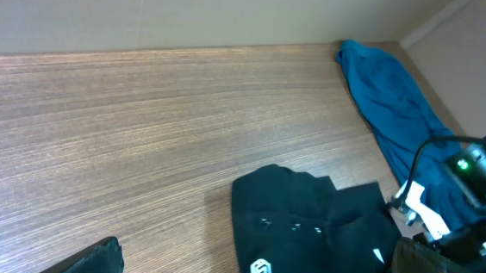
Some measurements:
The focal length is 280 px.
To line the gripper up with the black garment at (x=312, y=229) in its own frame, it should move 67 mm right and 173 mm down.
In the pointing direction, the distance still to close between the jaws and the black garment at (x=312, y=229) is 205 mm.
